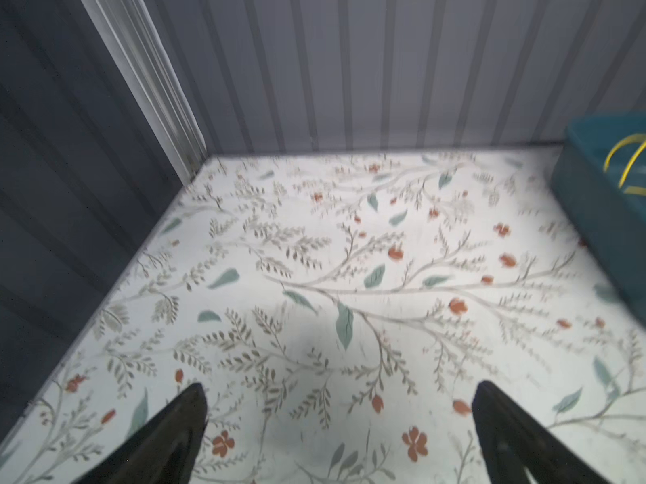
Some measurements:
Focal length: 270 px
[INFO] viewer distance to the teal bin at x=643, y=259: 0.187 metres.
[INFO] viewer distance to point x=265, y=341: 0.230 metres.
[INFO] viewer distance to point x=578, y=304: 0.213 metres.
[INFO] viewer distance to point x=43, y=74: 0.280 metres.
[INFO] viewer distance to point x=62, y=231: 0.296 metres.
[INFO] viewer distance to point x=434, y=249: 0.268 metres.
